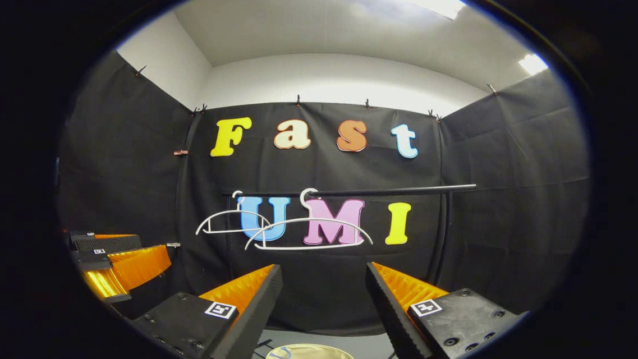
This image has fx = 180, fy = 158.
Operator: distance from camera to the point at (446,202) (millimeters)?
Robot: Roughly 997 mm.
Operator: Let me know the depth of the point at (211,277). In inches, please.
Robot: Approximately 33.5 in.
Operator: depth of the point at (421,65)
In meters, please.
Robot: Looks like 1.700 m.
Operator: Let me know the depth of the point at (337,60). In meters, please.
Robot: I'd say 1.683 m.
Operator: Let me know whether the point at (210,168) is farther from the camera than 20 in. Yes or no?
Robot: yes
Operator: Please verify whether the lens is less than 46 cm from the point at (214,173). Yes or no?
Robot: no
